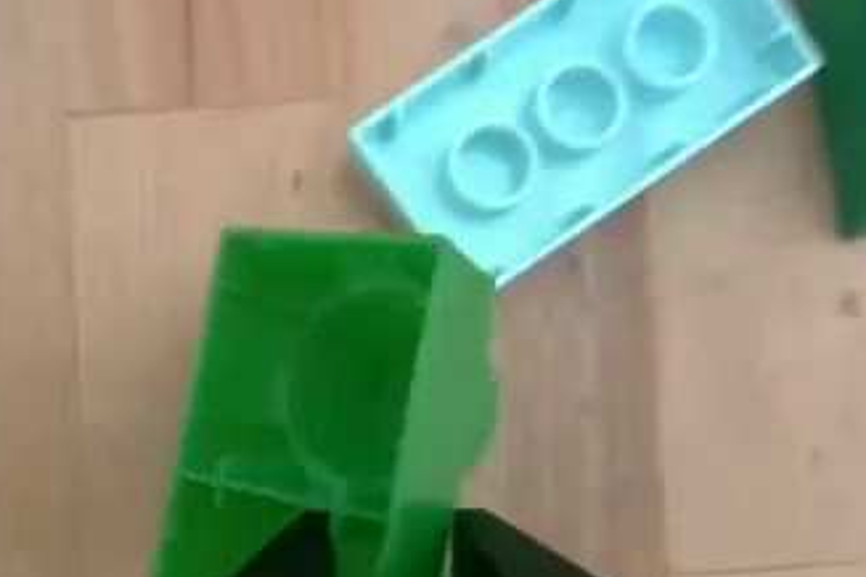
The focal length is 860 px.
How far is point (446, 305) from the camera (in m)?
0.097
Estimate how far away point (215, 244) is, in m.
0.138
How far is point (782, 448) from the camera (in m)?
0.138
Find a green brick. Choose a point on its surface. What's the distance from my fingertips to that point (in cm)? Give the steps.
Where the fingertips would meet: at (389, 544), depth ≈ 10.9 cm
Green brick: at (342, 387), depth ≈ 10.2 cm
Forward = object depth - fingertip depth = 10.2 - 10.9 = -0.7 cm
Right of the fingertips ≈ -0.6 cm
Down from the fingertips ≈ -2.0 cm
Straight-line distance = sqrt(forward^2 + right^2 + down^2) = sqrt((-0.7)^2 + (-0.6)^2 + (-2.0)^2) = 2.2 cm
